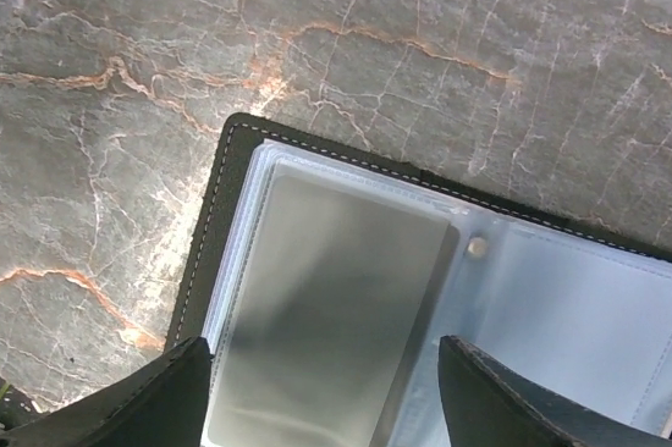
the card holder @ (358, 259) along-axis offset from the jaw tips:
0.9 inches
sideways offset of the card holder from fingertips:
0.4 inches right
